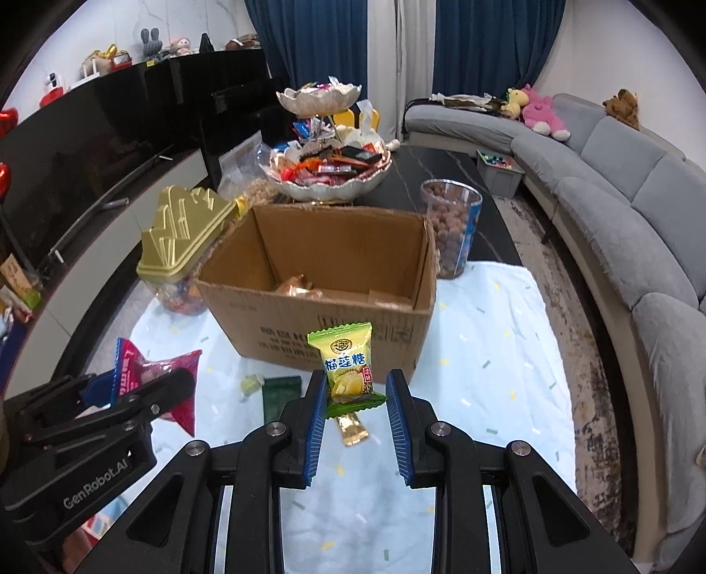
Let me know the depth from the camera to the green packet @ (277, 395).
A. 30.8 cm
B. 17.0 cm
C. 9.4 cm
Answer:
A. 30.8 cm
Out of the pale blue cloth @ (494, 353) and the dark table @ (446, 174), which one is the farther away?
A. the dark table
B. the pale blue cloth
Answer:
A. the dark table
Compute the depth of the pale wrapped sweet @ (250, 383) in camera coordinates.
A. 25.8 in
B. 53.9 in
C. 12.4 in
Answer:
C. 12.4 in
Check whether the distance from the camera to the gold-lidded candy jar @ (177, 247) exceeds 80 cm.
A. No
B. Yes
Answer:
A. No
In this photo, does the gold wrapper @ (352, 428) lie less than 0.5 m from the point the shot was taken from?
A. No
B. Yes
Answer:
B. Yes
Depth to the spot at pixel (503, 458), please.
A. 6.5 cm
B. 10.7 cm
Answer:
A. 6.5 cm
